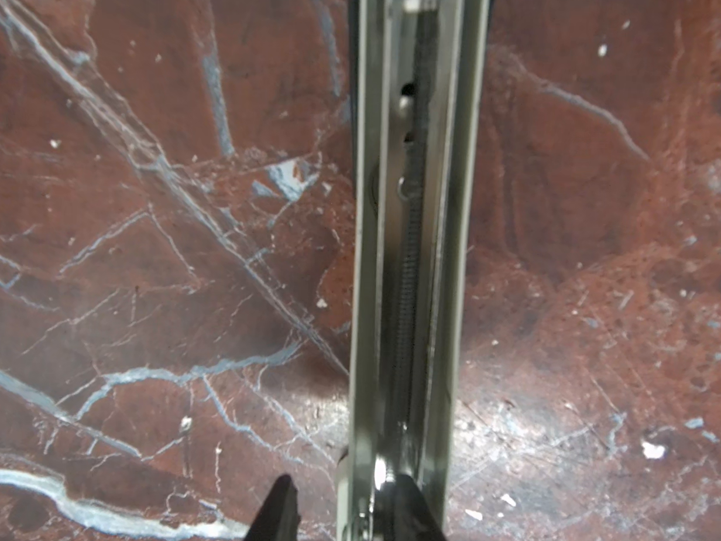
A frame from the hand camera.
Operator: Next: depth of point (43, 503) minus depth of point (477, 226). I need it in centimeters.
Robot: 3.0 centimetres.
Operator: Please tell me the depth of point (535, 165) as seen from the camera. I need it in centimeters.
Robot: 9.9 centimetres.
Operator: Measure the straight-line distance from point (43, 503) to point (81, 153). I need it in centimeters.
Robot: 11.6 centimetres.
